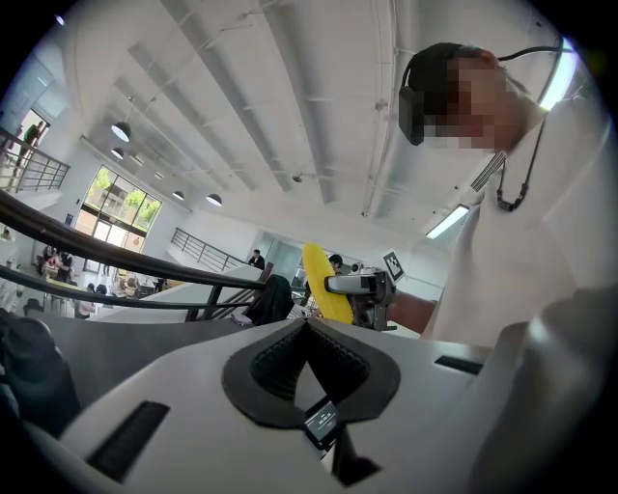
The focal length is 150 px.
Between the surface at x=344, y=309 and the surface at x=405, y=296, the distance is 155 mm.
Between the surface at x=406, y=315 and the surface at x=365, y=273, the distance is 141 mm.
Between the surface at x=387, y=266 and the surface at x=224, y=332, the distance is 754 mm.
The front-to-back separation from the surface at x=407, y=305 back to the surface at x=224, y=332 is 315 mm.
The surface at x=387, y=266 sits 264 mm from the camera.
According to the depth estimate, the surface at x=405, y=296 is 280 mm from the camera.
